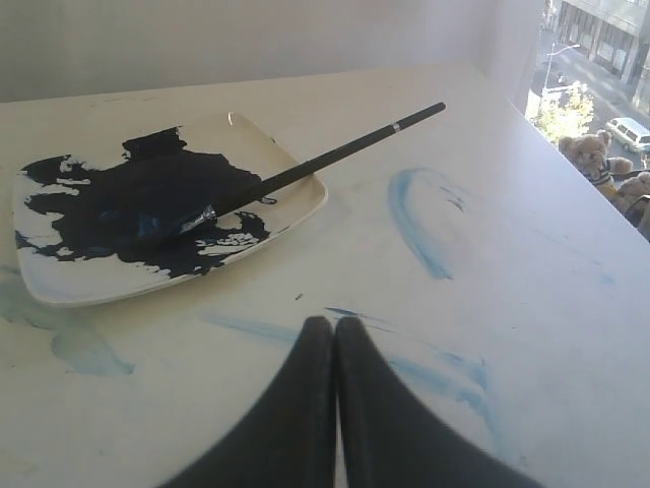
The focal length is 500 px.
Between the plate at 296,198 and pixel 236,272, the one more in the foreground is pixel 236,272.
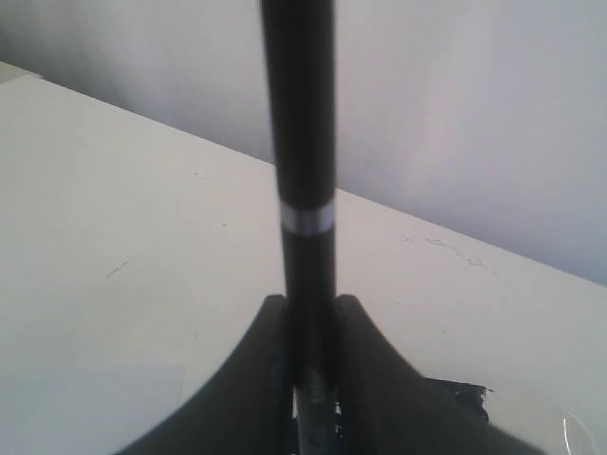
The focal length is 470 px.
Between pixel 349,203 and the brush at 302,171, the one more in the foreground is the brush at 302,171.
